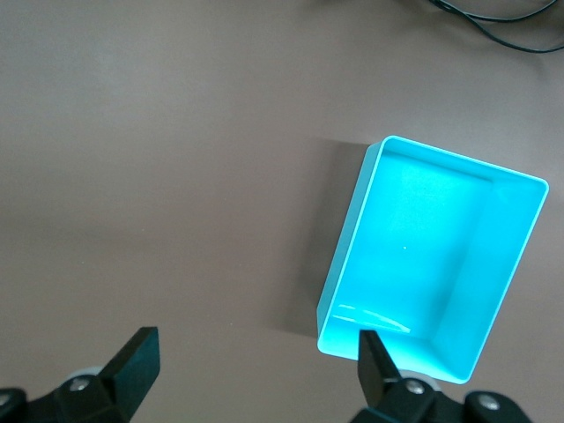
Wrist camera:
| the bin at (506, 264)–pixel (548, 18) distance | 38.2 centimeters |
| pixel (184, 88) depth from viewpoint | 51.9 centimeters |
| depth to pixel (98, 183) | 54.1 centimeters |
